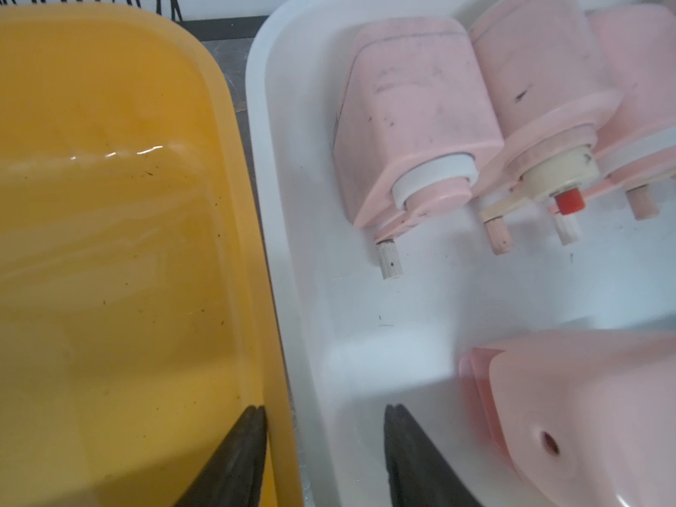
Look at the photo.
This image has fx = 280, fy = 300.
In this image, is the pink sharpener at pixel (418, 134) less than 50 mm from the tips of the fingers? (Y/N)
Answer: N
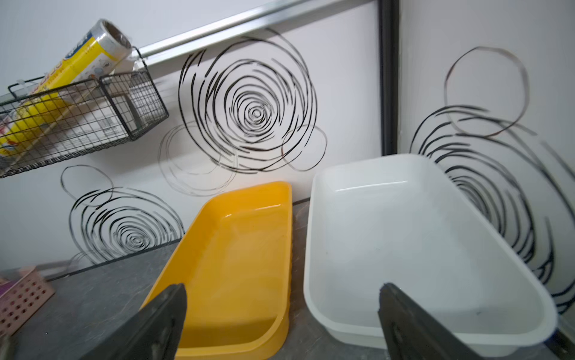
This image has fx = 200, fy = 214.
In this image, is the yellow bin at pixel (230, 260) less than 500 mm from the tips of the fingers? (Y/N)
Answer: Y
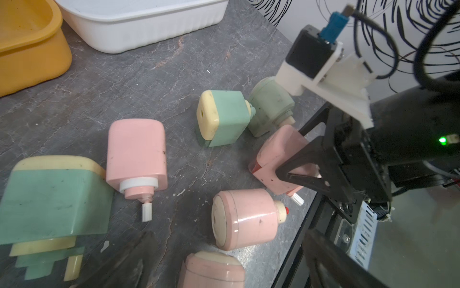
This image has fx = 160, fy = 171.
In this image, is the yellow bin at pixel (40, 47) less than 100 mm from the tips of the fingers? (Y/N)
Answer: N
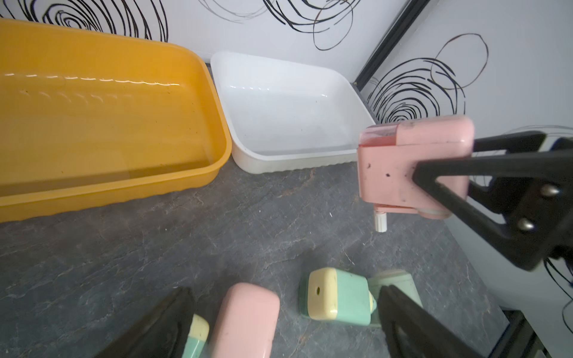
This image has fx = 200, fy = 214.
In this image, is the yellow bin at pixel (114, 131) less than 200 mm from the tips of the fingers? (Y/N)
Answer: N
